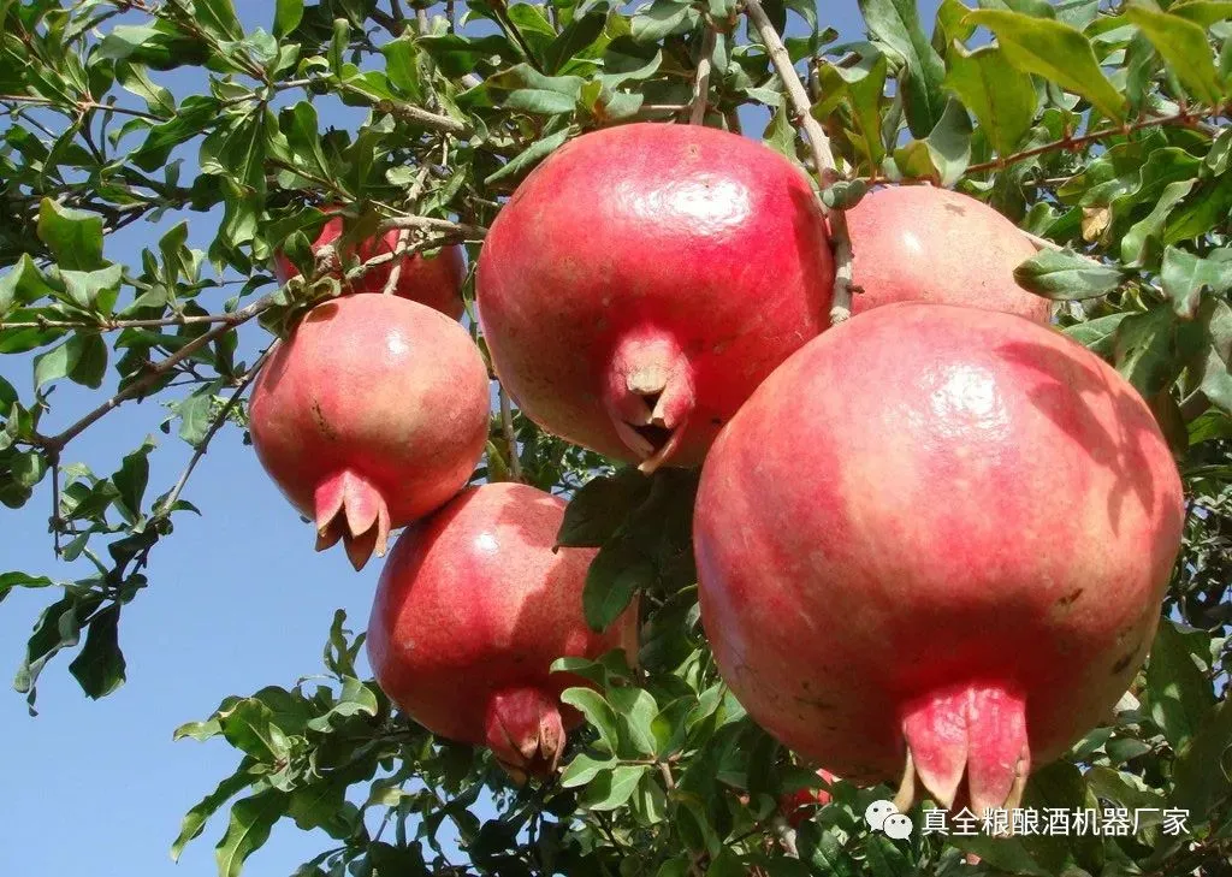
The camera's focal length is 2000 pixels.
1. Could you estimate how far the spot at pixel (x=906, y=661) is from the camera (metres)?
about 0.41 meters
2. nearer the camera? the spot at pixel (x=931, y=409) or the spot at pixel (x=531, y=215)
the spot at pixel (x=931, y=409)
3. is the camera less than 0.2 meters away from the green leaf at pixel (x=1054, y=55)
no
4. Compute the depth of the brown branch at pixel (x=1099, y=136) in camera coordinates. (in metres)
about 0.49 meters
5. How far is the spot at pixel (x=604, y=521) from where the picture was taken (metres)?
about 0.57 meters
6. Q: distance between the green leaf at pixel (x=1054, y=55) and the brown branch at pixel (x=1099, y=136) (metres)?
about 0.06 meters
